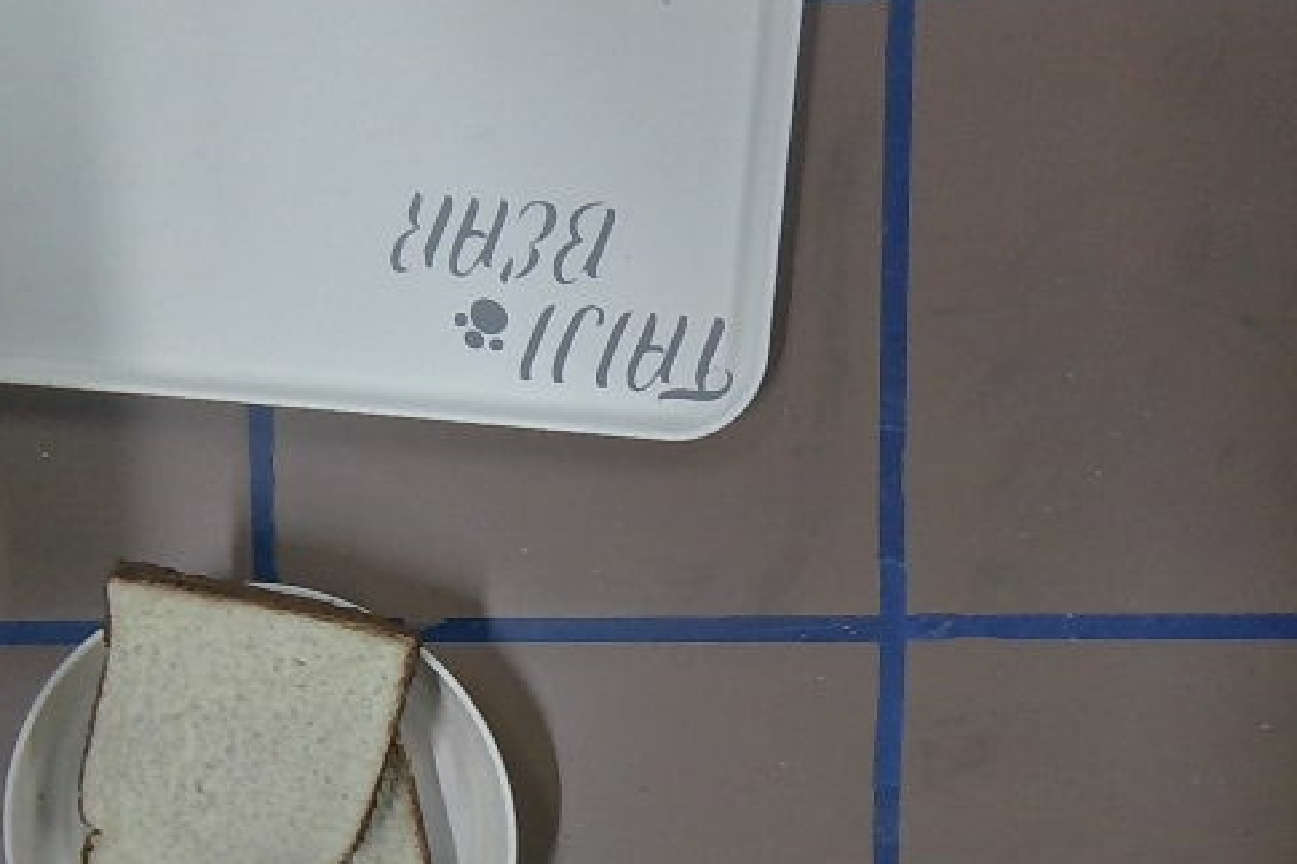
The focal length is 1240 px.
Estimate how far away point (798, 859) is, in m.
0.485
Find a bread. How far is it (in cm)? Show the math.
Pixel: (247, 704)
Opposite edges: (90, 733), (376, 789)
Size in the image = √((376 − 90)² + (789 − 733)²) = 291 px
Real size ≈ 10.1 cm
Distance = focal length × real size ÷ size in the image = 1240 × 10.1 ÷ 291 = 43.0 cm
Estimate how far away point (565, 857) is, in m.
0.491
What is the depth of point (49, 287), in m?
0.475
